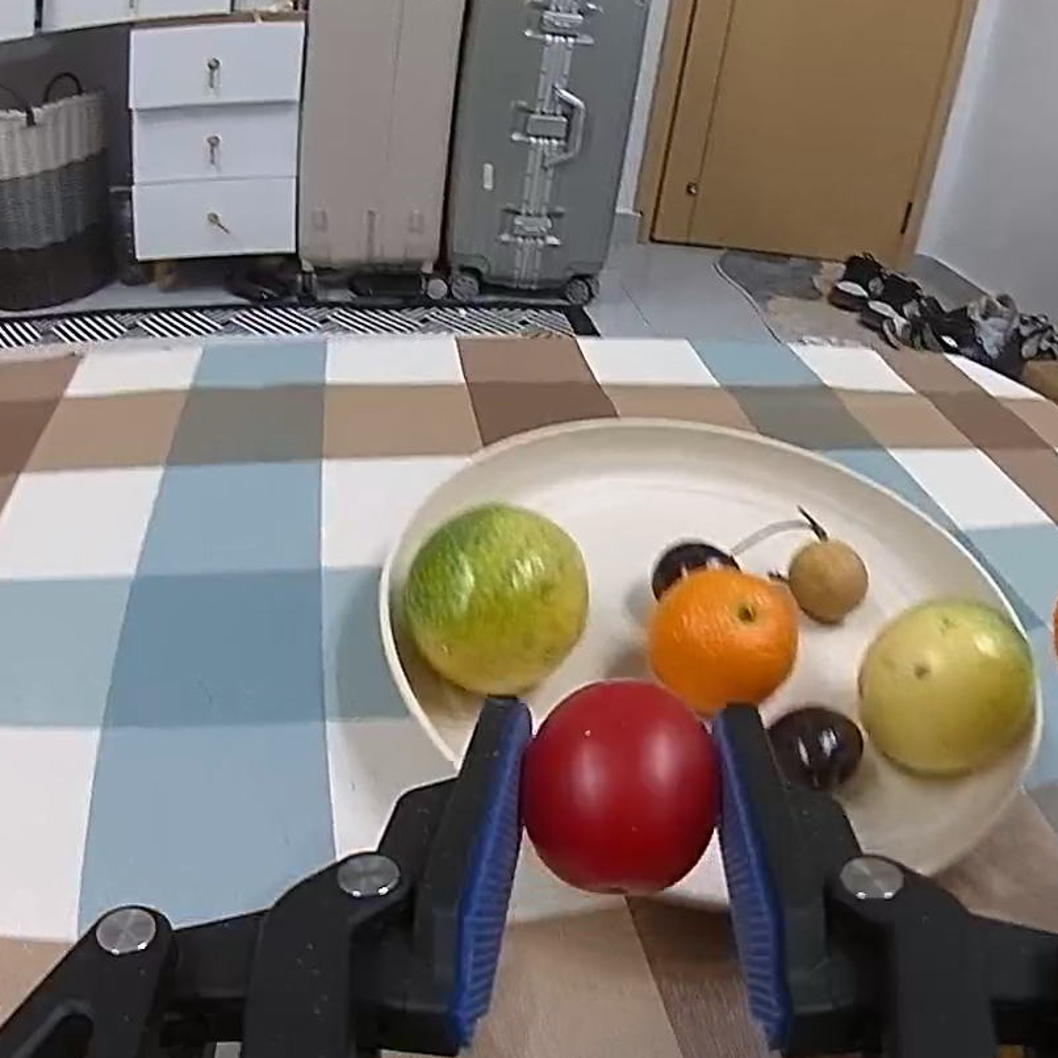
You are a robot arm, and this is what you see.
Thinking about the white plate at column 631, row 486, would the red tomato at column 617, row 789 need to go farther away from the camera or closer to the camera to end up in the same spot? farther
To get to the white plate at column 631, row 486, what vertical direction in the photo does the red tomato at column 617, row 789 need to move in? up
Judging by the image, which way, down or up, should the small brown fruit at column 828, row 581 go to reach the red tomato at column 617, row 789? down
